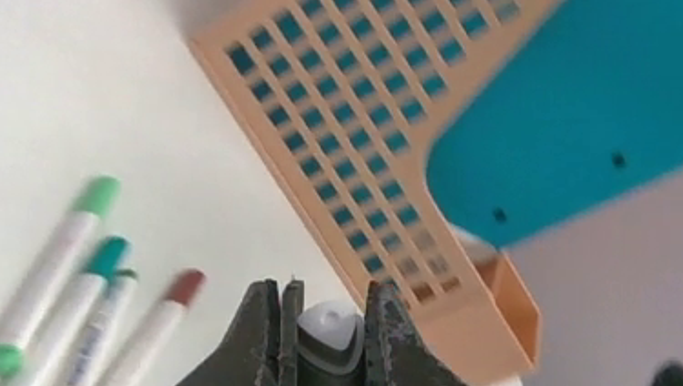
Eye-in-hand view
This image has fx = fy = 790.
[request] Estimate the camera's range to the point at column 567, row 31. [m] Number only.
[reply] 0.490
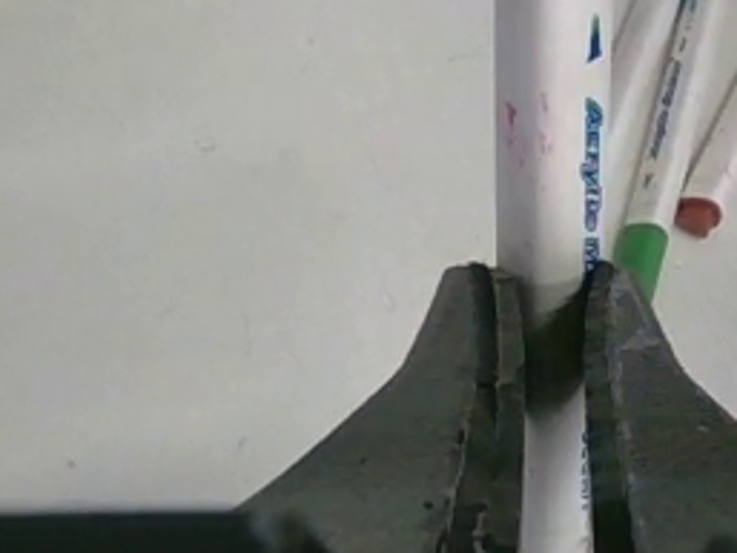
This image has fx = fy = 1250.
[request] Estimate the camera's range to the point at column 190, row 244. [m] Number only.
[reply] 0.325
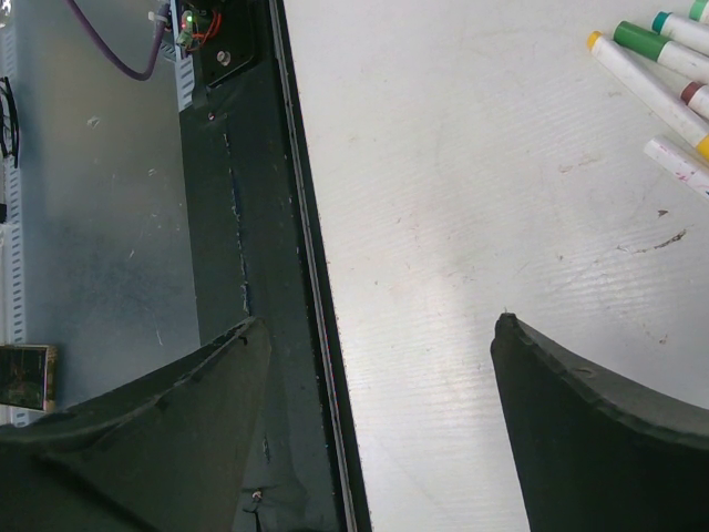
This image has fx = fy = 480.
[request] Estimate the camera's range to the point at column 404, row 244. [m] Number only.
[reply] 0.349
